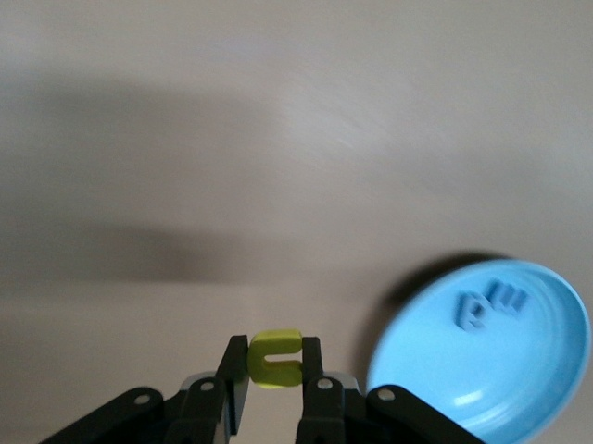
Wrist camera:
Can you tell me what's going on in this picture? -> A black gripper is holding a small yellow piece above a plain greyish-beige surface, with a round blue dish off to the right.
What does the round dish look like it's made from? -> It looks like plastic.
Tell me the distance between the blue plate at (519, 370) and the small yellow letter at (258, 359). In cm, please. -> The distance separating the blue plate at (519, 370) and the small yellow letter at (258, 359) is roughly 29.7 cm.
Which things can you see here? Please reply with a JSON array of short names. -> ["black gripper", "yellow C- or U-shaped piece", "blue dish", "greyish-beige surface"]
